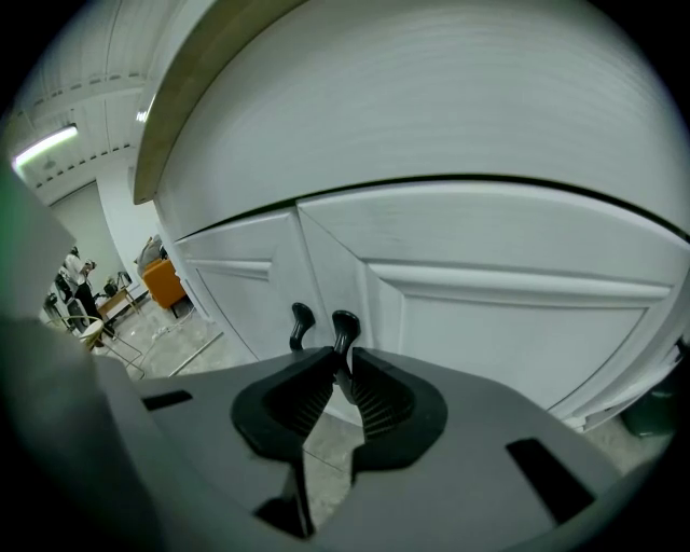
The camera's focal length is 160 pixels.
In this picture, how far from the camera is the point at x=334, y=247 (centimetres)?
Looks like 7.9 centimetres.
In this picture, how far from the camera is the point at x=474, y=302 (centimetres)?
Looks like 6.2 centimetres.
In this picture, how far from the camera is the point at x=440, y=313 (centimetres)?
Looks like 7.3 centimetres.
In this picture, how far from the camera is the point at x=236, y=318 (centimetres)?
Looks like 21.1 centimetres.
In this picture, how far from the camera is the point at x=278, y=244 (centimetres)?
Looks like 9.4 centimetres.
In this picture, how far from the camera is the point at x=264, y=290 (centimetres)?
Looks like 13.1 centimetres.
